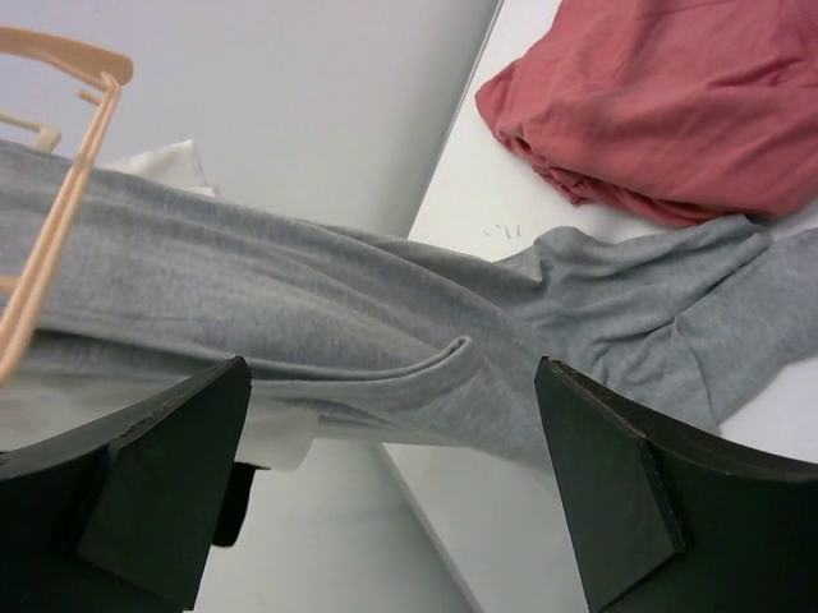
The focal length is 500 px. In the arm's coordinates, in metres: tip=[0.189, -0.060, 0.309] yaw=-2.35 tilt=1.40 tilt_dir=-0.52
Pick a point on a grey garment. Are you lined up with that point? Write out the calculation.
Grey garment: at (359, 326)
Going straight down, the gripper lands at: (806, 438)
Gap right in the picture ~ -0.125 m
Gap up in the picture ~ 0.064 m
Picture right, in the arm's axes = (cos(yaw), sin(yaw)) = (cos(-2.35), sin(-2.35)) = (-0.703, -0.711)
Picture up, in the arm's axes = (-sin(yaw), cos(yaw)) = (0.711, -0.703)
Move = gap right * picture right + gap up * picture up = -0.125 * (-0.703, -0.711) + 0.064 * (0.711, -0.703) = (0.133, 0.044) m
Target = tip + move = (0.189, -0.060) + (0.133, 0.044) = (0.322, -0.016) m
Distance to move = sqrt(0.133**2 + 0.044**2) = 0.140 m
Lined up (within 0.02 m)? 0.140 >= 0.02, so no
